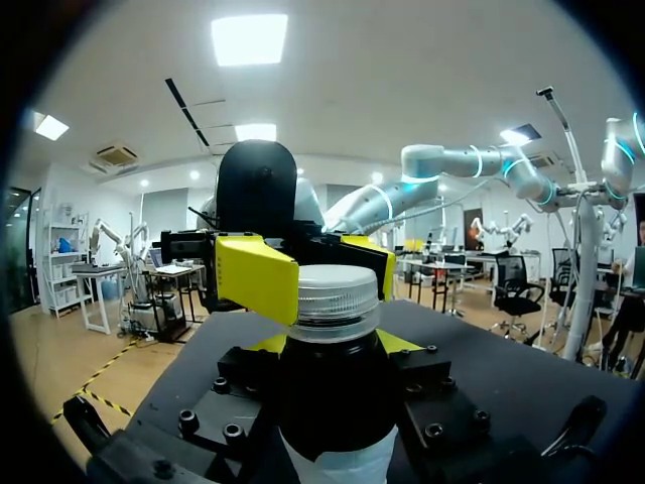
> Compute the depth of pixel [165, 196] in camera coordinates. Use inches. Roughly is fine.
146 inches.
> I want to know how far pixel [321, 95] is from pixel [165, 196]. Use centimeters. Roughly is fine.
415 centimeters.
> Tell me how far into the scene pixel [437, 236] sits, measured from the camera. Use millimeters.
4914 millimeters.
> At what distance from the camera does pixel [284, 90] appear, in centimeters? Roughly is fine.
162 centimeters.
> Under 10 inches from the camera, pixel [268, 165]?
Yep.
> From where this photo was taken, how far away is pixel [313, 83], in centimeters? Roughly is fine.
155 centimeters.
